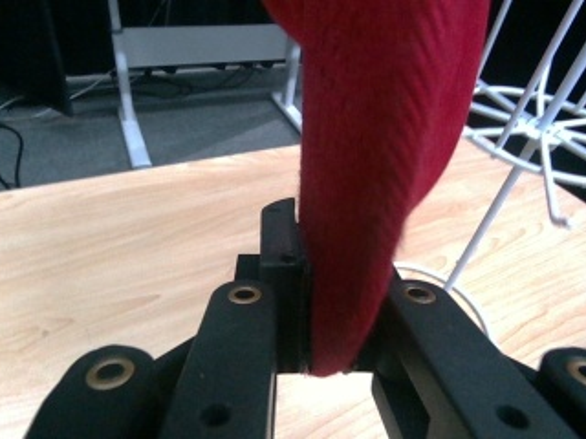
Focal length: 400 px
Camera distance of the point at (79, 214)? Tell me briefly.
Roughly 15.5 in.
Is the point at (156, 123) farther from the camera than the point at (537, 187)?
yes
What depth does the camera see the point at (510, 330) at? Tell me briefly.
14.7 in from the camera.
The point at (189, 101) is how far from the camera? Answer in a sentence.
That's 70.7 in.
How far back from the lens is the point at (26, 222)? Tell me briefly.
Roughly 14.8 in.
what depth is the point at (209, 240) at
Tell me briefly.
Roughly 15.7 in.
